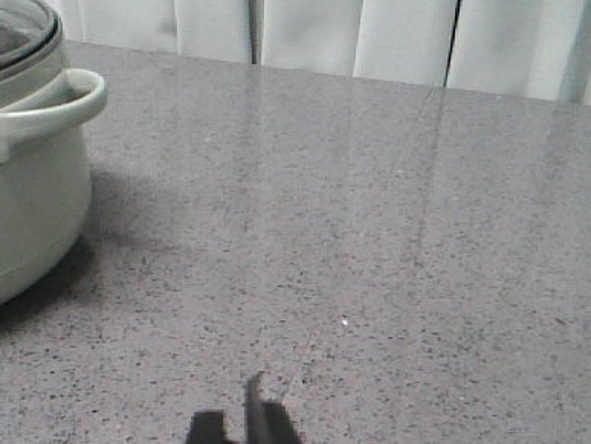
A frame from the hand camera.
Camera distance of the spot at (185, 402)? Tell me briefly.
Answer:
The depth is 14.1 in.
Camera distance of the spot at (268, 377)? Tell me briefly.
Answer:
The depth is 14.9 in.
Camera distance of the spot at (115, 203)? Tell me briefly.
Answer:
The depth is 20.9 in.
Camera distance of the spot at (263, 83)? Tell me briefly.
Answer:
The depth is 30.1 in.
Camera distance of the spot at (498, 43)? Tell me briefly.
Answer:
The depth is 29.2 in.
